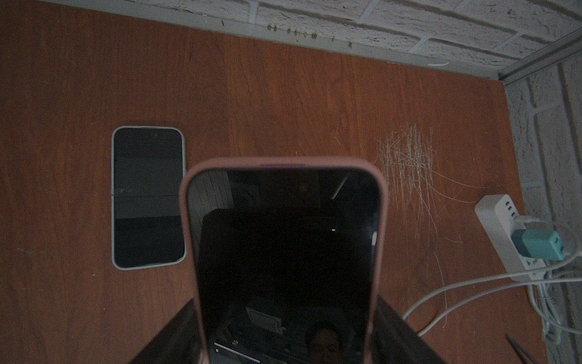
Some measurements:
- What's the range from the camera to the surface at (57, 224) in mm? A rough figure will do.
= 216
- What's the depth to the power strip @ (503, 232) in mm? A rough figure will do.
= 361
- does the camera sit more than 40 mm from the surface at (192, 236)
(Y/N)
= Y.
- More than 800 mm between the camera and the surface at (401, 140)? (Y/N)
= N.
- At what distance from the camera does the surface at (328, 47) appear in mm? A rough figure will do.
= 352
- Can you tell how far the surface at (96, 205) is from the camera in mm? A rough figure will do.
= 227
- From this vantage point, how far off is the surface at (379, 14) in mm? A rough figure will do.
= 325
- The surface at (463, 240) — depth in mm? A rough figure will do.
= 369
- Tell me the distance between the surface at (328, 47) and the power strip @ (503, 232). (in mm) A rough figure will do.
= 435
